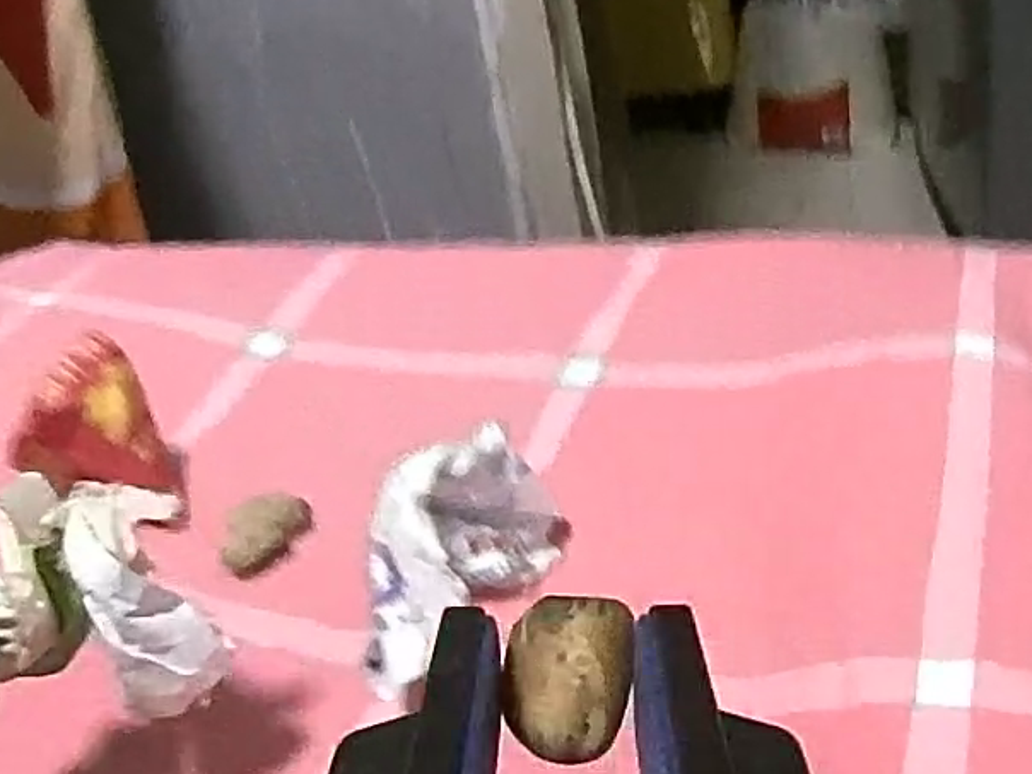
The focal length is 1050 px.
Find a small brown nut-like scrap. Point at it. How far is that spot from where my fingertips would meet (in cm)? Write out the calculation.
Where the fingertips would meet: pixel (559, 652), depth ≈ 12.9 cm
Small brown nut-like scrap: pixel (574, 648), depth ≈ 11.6 cm
Ahead = object depth - fingertip depth = 11.6 - 12.9 = -1.3 cm
Right of the fingertips ≈ 0.2 cm
Down from the fingertips ≈ -0.4 cm
Distance = sqrt(ahead^2 + right^2 + down^2) = sqrt((-1.3)^2 + 0.2^2 + (-0.4)^2) = 1.4 cm
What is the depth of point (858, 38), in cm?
146.4
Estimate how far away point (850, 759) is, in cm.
15.6
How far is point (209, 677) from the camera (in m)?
0.161
